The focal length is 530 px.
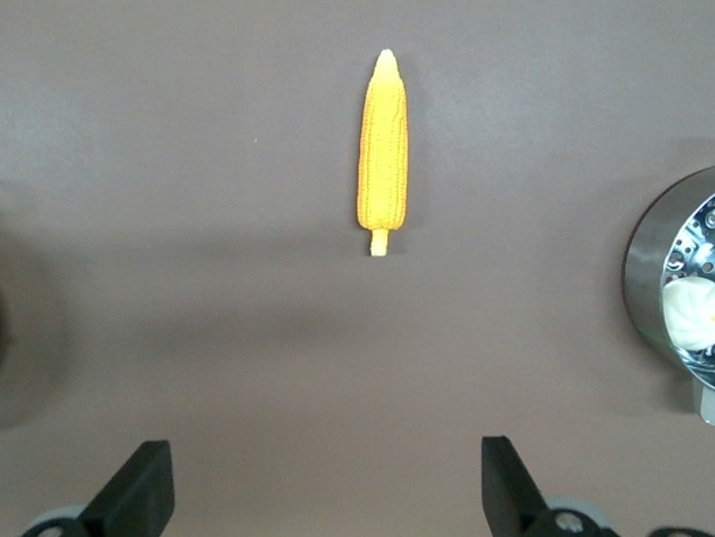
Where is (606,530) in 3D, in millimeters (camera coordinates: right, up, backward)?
(51, -53, -107)

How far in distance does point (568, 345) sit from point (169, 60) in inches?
21.24

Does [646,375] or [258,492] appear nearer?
[646,375]

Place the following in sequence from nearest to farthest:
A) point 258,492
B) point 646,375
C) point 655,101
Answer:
point 655,101 → point 646,375 → point 258,492

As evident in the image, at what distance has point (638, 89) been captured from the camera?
53.7cm

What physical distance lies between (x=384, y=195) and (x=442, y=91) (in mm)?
130

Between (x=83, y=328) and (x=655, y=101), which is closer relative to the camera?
(x=655, y=101)

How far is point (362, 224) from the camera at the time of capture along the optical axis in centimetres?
54.7

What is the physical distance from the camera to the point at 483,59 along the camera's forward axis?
0.54 meters

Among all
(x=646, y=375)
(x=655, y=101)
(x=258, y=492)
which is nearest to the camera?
(x=655, y=101)

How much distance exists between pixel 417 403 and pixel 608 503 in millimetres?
266

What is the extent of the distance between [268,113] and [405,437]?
40.2cm

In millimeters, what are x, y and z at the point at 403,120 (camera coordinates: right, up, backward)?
(45, 148, -521)

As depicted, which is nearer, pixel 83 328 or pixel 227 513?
pixel 83 328

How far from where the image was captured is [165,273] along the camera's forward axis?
0.60 meters

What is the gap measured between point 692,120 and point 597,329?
0.805 ft

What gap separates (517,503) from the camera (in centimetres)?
11.6

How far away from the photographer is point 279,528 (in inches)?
25.98

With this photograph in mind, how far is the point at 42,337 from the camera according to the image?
619mm

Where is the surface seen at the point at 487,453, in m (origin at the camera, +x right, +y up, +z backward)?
(0.036, -0.051, -0.146)

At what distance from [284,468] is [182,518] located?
0.15 metres

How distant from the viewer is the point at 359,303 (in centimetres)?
59.7

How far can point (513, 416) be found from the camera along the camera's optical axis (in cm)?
61.8
